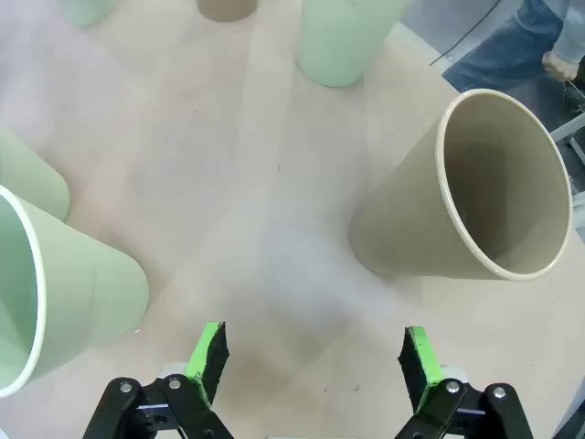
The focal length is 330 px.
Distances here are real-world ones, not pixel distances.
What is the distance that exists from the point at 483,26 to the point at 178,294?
7.346ft

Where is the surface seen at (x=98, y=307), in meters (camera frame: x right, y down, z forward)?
(-0.094, 0.037, 0.138)

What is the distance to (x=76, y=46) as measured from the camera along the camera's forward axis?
0.267 metres

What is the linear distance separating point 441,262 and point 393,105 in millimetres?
208

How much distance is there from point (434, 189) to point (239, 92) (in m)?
0.219

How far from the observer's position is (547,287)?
0.926 ft

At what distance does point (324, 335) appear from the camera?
0.251 m

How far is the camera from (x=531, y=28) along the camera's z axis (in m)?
0.535

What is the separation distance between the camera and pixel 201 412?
0.254 ft

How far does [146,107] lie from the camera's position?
26.5 centimetres

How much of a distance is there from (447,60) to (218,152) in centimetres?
171.5

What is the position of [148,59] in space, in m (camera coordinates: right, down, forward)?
(-0.142, -0.169, 0.272)

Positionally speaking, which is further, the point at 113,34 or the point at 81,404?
the point at 113,34

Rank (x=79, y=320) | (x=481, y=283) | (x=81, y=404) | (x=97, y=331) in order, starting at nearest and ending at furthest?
1. (x=79, y=320)
2. (x=97, y=331)
3. (x=81, y=404)
4. (x=481, y=283)

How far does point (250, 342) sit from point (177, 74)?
0.248 meters

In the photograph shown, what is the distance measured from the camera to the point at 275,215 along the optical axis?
0.859 feet

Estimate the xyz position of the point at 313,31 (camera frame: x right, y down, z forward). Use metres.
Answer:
(0.016, -0.157, 0.226)

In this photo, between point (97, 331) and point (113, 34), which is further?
point (113, 34)

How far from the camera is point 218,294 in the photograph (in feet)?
0.810

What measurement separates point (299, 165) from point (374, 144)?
7.3cm

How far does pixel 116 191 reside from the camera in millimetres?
250

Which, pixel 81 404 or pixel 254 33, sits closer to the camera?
pixel 81 404

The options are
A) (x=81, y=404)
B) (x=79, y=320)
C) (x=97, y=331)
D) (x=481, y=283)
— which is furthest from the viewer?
(x=481, y=283)
